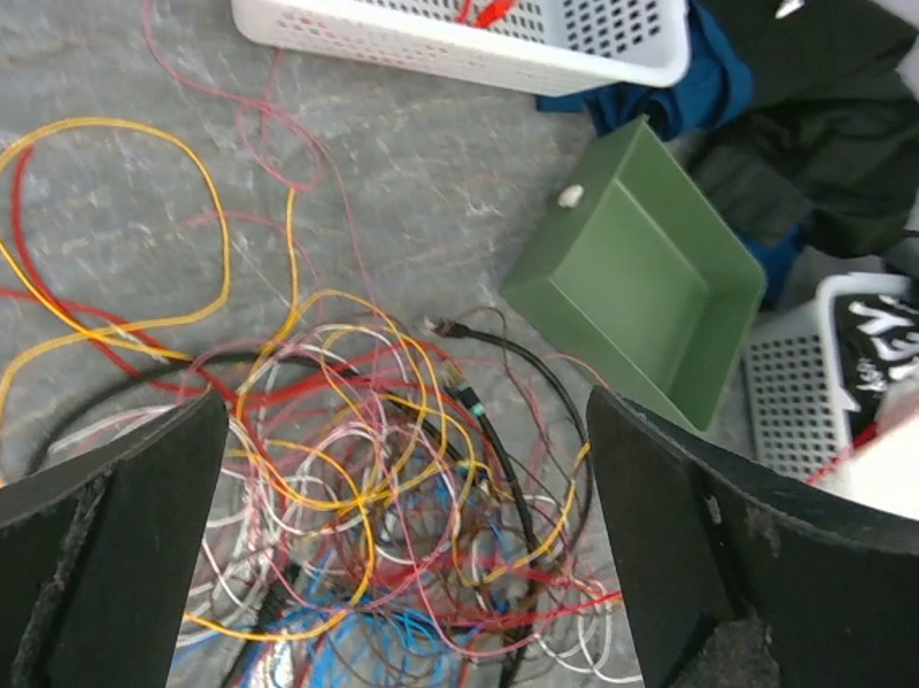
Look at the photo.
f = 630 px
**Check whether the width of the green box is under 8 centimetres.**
No

